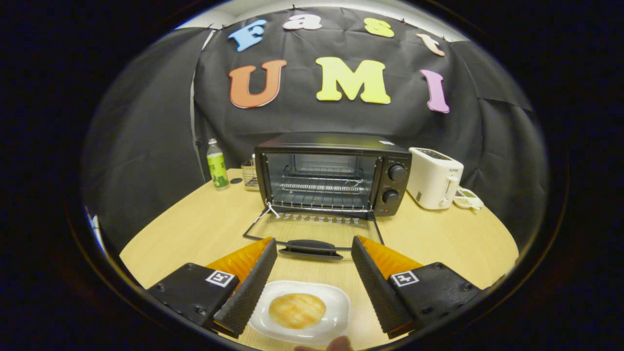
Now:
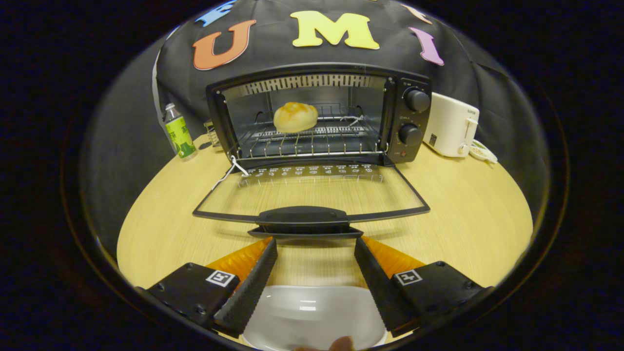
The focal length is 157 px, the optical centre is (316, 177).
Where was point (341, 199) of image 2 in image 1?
[336, 238]
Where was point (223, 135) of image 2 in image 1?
[262, 186]
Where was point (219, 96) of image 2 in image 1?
[264, 157]
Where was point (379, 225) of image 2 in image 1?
hidden
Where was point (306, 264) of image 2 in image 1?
[307, 272]
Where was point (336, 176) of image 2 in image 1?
[335, 223]
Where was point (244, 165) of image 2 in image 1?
[276, 210]
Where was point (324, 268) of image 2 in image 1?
[318, 275]
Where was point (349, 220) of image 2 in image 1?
[335, 248]
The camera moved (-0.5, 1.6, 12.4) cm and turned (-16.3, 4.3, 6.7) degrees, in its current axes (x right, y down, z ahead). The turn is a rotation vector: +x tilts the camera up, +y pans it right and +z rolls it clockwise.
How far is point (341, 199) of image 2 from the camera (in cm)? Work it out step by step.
Same point in image 1: (336, 238)
Lens distortion: too large to triangulate
Depth by eye ~ 21.1 cm
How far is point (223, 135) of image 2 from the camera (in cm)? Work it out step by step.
Same point in image 1: (262, 186)
Lens distortion: too large to triangulate
Depth by eye ~ 21.2 cm
